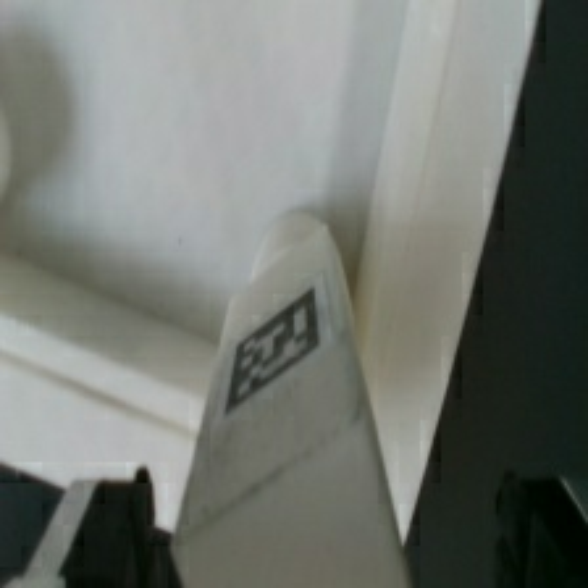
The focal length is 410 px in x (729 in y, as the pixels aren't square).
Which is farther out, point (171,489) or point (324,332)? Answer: point (171,489)
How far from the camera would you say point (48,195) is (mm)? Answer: about 137 mm
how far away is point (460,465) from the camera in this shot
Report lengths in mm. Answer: about 162 mm
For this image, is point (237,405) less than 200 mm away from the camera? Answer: yes
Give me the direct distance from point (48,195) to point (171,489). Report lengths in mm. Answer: about 68 mm
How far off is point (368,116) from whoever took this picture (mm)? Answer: about 134 mm
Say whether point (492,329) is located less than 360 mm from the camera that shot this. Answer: yes
